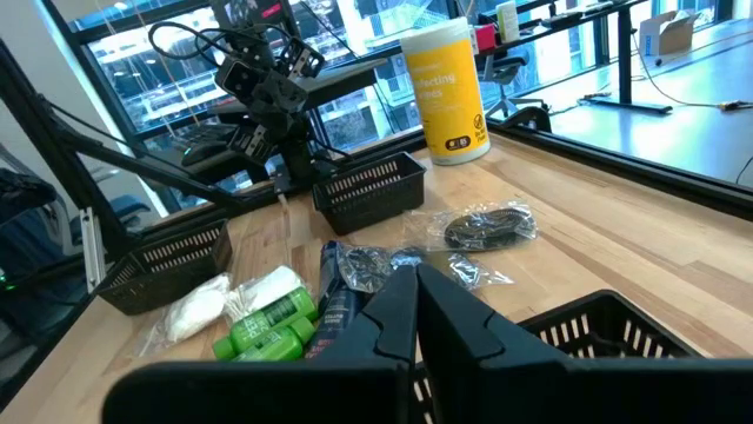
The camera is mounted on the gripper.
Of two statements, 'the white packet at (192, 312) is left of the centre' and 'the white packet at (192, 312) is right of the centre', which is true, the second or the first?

the first

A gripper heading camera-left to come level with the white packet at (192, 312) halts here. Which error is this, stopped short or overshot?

stopped short

